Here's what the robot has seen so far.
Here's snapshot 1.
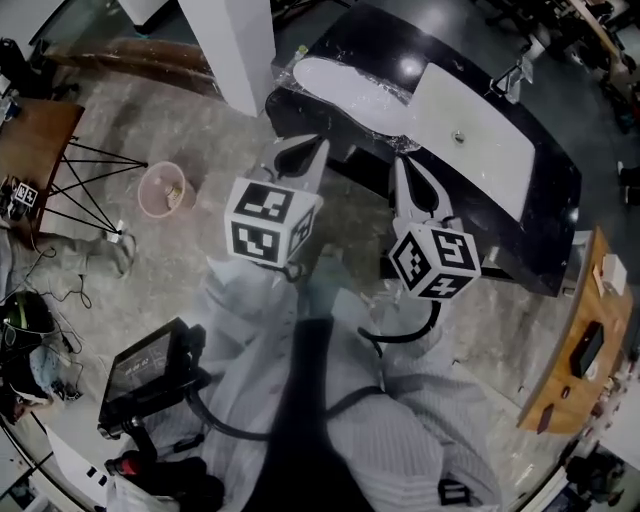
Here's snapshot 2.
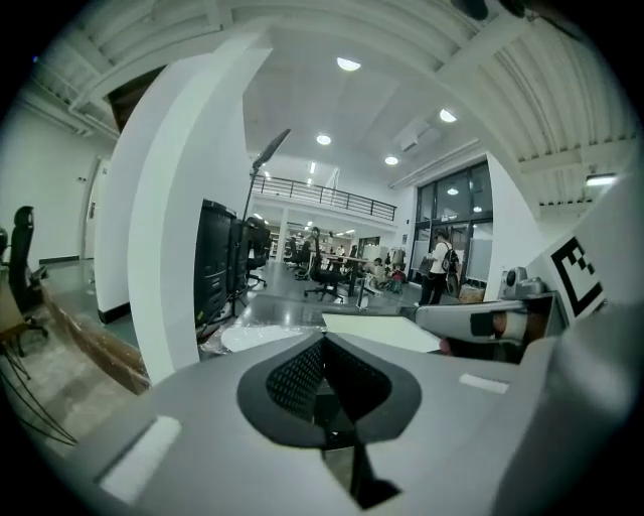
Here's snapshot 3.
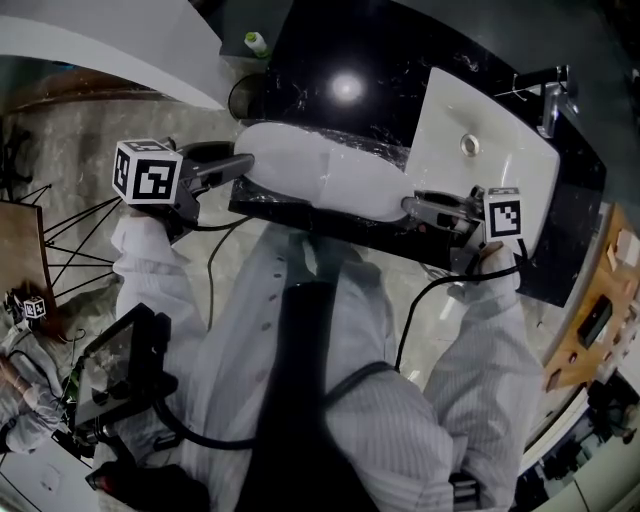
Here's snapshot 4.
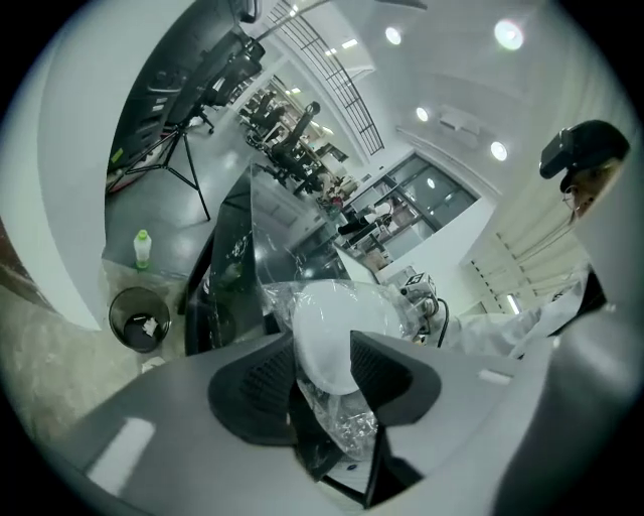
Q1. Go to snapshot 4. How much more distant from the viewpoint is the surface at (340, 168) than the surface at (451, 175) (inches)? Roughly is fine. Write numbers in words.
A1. seventy-two inches

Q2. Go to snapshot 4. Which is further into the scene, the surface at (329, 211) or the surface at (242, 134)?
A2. the surface at (329, 211)

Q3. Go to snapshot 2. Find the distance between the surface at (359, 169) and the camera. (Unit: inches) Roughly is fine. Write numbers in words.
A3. two hundred forty-nine inches

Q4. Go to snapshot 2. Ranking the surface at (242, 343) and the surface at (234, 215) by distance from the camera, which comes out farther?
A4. the surface at (234, 215)

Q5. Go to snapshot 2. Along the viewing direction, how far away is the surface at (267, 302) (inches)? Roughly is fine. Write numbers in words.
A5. twenty-two inches

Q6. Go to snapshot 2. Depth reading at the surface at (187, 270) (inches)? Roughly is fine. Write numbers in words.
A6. twenty-two inches

